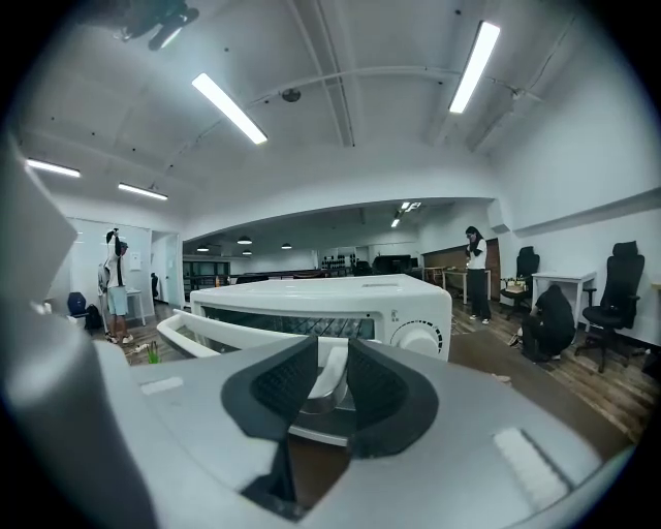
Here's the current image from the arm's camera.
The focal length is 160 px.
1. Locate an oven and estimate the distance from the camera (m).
(341, 300), 0.16 meters
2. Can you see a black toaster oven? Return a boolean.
False
